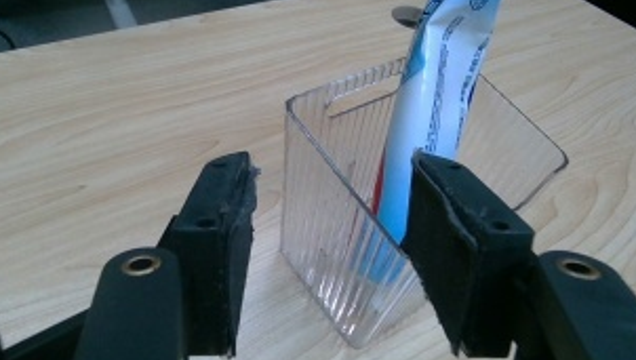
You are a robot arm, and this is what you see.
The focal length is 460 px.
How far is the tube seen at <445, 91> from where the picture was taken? 22.6cm
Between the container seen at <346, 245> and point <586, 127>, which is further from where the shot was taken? point <586, 127>
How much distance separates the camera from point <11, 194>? 28.4cm
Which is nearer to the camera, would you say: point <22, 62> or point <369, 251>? point <369, 251>
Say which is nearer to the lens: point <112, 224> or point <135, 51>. point <112, 224>
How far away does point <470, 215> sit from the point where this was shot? 8.0cm
